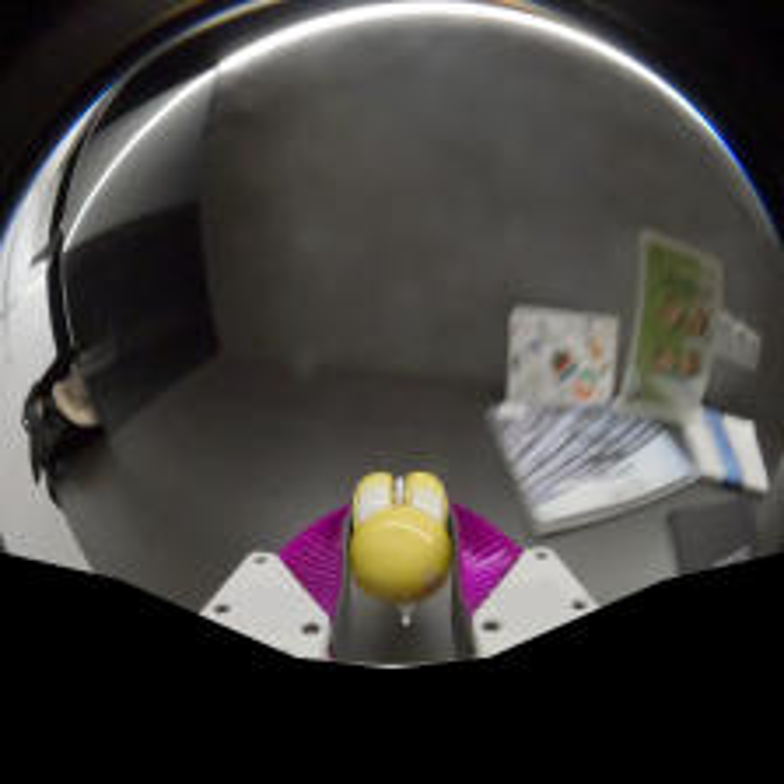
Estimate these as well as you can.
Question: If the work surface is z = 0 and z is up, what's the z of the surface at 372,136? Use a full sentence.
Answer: Relative to the work surface, the height of the surface at 372,136 is 45.6 cm.

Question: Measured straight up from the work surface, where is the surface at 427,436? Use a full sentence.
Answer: The surface at 427,436 is 0.0 cm above the work surface.

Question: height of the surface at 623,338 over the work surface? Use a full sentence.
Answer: The surface at 623,338 is 11.9 cm above the work surface.

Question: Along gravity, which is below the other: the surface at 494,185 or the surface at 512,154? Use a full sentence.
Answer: The one that's lower is the surface at 494,185.

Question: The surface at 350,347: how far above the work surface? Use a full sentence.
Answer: Relative to the work surface, the height of the surface at 350,347 is 3.9 cm.

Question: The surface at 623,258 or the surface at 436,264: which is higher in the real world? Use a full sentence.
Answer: The one that's higher is the surface at 623,258.

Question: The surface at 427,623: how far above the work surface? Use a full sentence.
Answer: The surface at 427,623 is 0.0 cm above the work surface.

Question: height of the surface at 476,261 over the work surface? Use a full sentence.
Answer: Relative to the work surface, the height of the surface at 476,261 is 21.4 cm.

